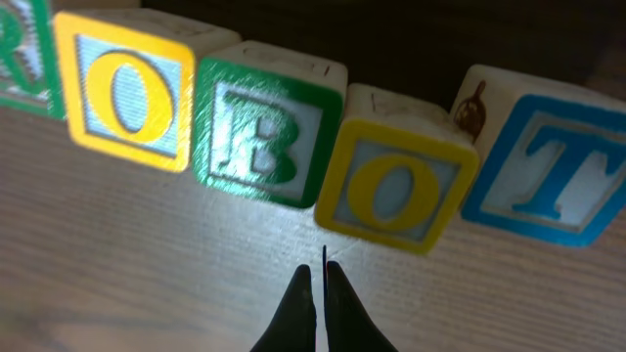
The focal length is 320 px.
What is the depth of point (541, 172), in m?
0.064
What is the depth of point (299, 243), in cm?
11.9
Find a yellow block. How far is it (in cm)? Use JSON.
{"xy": [416, 151], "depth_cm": 6.3}
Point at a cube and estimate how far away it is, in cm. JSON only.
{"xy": [546, 126], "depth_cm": 5.9}
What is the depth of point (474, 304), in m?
0.121
